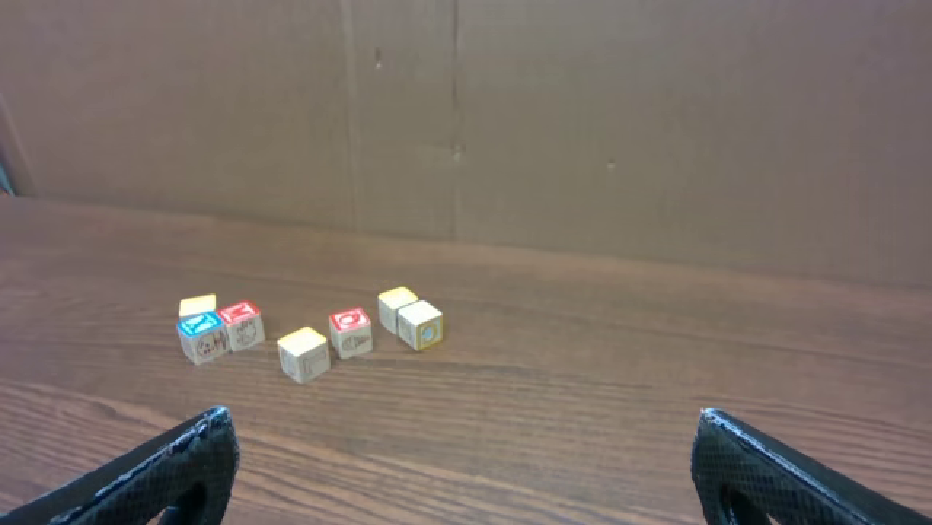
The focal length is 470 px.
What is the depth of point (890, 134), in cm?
49.1
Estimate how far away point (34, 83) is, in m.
0.753
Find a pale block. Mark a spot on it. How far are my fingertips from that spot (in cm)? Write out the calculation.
Where the fingertips would meet: pixel (460, 434), depth ~ 9.5 cm
Pale block: pixel (302, 352), depth ~ 37.7 cm
Ahead = object depth - fingertip depth = 37.7 - 9.5 = 28.2 cm
Right of the fingertips ~ -12.7 cm
Down from the fingertips ~ 3.8 cm
Straight-line distance = sqrt(ahead**2 + right**2 + down**2) = sqrt(28.2**2 + (-12.7)**2 + 3.8**2) = 31.2 cm
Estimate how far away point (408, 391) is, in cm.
38.0
